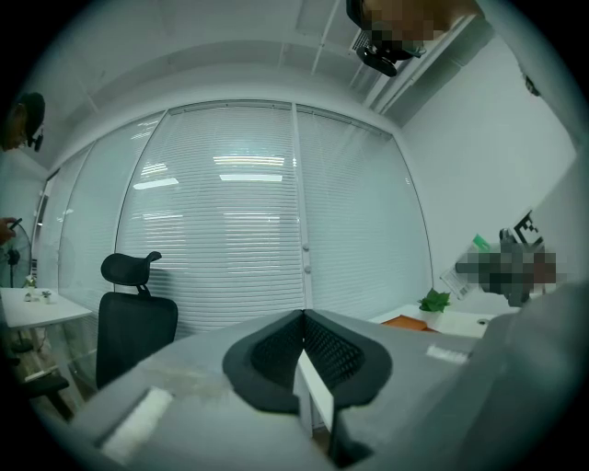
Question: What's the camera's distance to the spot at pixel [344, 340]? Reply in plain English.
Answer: The camera is separated from the spot at pixel [344, 340] by 6.1 cm.

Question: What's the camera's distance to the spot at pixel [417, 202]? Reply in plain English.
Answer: The camera is separated from the spot at pixel [417, 202] by 93.7 cm.

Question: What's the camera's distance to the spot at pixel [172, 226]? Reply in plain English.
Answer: The camera is separated from the spot at pixel [172, 226] by 54.5 cm.

